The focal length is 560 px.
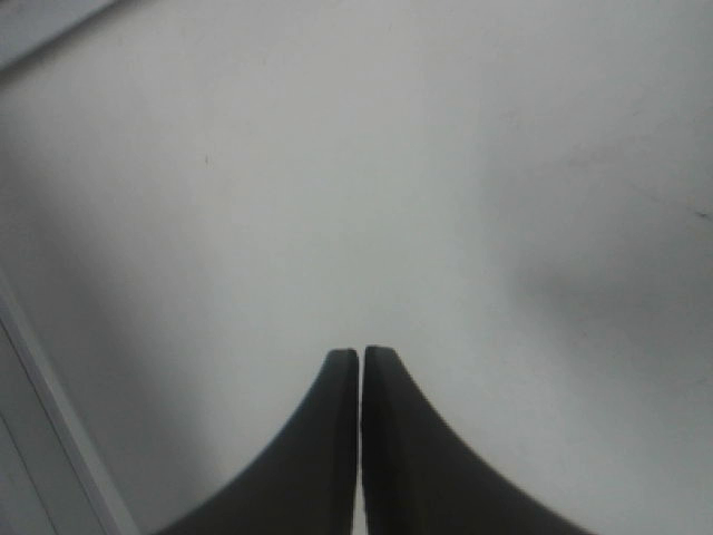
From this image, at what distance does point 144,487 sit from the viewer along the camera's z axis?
11.09 inches

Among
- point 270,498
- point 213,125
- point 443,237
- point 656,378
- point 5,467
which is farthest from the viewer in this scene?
point 5,467

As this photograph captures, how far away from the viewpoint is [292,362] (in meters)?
0.236

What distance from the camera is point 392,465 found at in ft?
0.246

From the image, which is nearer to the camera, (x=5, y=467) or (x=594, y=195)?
(x=594, y=195)

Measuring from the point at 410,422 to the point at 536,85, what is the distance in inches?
5.42

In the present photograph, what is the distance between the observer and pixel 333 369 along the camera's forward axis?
0.104m

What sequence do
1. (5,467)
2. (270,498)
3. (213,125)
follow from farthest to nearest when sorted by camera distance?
(5,467) > (213,125) > (270,498)

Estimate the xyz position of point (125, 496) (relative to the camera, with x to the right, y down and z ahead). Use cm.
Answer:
(-11.8, 12.8, 28.7)

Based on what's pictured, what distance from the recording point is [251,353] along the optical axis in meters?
0.247

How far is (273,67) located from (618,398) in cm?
18.2

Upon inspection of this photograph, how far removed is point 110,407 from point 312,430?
24.9 centimetres

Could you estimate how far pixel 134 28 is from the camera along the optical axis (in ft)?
0.890

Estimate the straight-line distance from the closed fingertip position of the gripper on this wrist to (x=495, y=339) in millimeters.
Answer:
87

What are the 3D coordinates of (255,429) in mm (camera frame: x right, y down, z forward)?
(-44, 81, 247)

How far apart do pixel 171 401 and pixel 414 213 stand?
15.6cm

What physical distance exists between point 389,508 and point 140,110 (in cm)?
24.9

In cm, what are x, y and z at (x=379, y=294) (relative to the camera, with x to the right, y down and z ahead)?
(0.9, 1.9, 21.5)

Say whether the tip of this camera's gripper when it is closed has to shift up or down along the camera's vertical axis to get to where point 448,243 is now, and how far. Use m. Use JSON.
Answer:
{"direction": "up", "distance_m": 0.032}

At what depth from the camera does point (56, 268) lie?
0.309 m

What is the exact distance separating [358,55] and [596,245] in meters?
0.114

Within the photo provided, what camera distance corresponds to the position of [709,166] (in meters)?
0.162

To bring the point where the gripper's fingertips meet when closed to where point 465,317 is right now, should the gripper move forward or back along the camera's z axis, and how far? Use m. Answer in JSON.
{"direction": "forward", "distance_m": 0.078}

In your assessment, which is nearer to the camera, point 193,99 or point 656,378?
point 656,378

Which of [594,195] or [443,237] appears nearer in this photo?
[594,195]

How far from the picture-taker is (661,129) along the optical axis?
0.168 metres

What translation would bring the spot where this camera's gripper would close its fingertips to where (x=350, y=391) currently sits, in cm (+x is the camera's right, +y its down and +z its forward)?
(-0.1, -0.6, -2.4)
